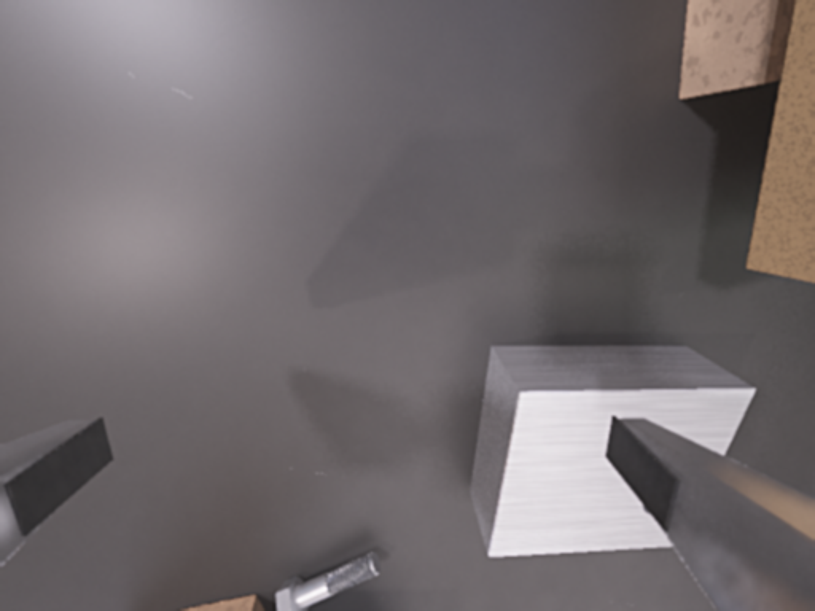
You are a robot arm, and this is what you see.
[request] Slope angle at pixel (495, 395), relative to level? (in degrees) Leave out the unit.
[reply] 90
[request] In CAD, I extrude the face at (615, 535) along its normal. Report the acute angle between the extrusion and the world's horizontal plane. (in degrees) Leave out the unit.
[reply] 90
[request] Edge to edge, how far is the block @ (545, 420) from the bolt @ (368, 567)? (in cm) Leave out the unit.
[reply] 5.8
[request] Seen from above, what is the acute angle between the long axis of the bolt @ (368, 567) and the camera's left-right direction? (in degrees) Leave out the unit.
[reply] 28
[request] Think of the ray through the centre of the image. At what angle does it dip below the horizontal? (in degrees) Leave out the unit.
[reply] 67
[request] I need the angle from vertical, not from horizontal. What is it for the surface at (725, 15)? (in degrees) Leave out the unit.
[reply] 0
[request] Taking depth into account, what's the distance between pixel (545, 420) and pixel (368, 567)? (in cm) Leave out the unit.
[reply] 12.1
